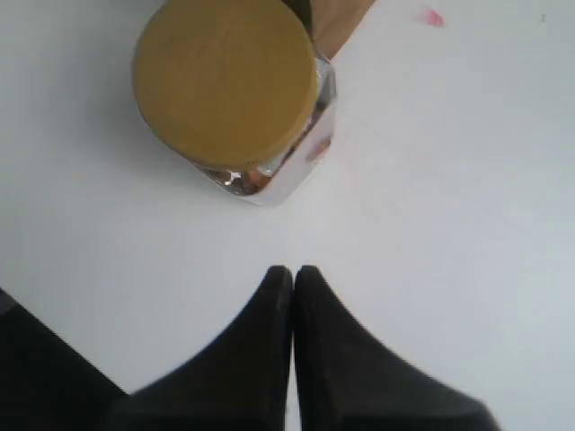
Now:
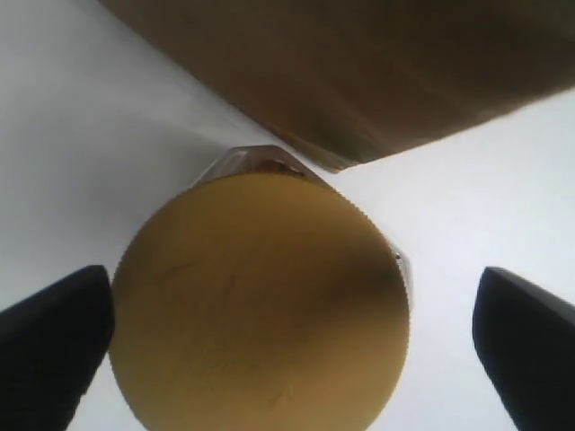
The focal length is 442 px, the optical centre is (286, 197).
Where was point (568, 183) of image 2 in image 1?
[509, 77]
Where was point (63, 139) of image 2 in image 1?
[115, 57]
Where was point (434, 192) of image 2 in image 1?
[397, 88]
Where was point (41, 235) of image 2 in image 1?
[97, 127]
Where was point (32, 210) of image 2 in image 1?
[92, 109]
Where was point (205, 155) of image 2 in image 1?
hidden
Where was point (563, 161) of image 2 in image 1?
[505, 59]
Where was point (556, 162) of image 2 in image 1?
[498, 61]
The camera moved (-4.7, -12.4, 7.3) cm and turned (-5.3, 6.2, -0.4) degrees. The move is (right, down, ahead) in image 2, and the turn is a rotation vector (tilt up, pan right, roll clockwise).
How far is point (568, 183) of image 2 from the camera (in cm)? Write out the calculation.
In image 1: (509, 77)
Lens distortion: small
Without the rotation = (509, 77) rotated by (5.3, -6.2, 0.4) degrees = (458, 40)
Parallax in y = 40 - 183 = -143 px
Pixels from centre = 40 - 197 = -157 px
Depth = (focal length × move down - pixels from centre × move ahead) / parallax = (442 × (-12.4) - (-157) × 7.3) / (-143) = (-5480.8 - (-1146.1)) / (-143) = -4334.7 / (-143) = 30.3 cm
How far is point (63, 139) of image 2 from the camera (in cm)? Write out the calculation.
In image 1: (115, 57)
Lens distortion: small
Without the rotation = (115, 57) rotated by (5.3, -6.2, 0.4) degrees = (51, 0)
Parallax in y = 0 - 139 = -139 px
Pixels from centre = 0 - 197 = -197 px
Depth = (focal length × move down - pixels from centre × move ahead) / parallax = (442 × (-12.4) - (-197) × 7.3) / (-139) = (-5480.8 - (-1438.1)) / (-139) = -4042.7 / (-139) = 29.1 cm
